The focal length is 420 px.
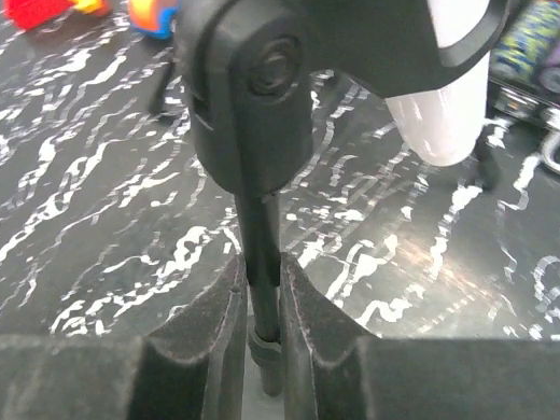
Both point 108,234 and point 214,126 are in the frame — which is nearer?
point 214,126

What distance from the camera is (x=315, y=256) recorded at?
370 mm

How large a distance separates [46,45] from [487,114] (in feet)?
1.803

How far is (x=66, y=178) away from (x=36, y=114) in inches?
4.53

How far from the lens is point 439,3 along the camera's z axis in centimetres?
8.5

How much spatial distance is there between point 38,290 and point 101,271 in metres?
0.063

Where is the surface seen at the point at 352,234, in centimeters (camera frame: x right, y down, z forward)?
(6.4, 2.1, 37.5)

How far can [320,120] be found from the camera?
1.441 feet

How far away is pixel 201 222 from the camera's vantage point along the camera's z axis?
0.400 meters

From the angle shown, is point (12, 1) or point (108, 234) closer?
point (108, 234)

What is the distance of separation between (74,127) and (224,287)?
445mm

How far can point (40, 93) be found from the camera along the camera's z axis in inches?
20.14

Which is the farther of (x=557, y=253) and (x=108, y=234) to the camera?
(x=108, y=234)

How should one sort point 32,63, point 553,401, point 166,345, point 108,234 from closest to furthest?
1. point 553,401
2. point 166,345
3. point 108,234
4. point 32,63

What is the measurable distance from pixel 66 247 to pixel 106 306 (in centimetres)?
8.1

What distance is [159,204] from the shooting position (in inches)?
16.32

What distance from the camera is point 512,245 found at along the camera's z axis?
35.4 cm

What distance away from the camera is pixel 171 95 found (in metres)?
0.481

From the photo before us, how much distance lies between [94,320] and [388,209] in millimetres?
279

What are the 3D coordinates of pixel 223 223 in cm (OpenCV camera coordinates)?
(-5.3, 1.3, 39.6)

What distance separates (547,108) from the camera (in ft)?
1.218

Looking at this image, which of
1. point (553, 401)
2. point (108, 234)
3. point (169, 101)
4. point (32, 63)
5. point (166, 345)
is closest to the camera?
point (553, 401)

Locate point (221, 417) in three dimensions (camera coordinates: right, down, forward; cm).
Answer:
(-0.9, 3.0, 6.1)
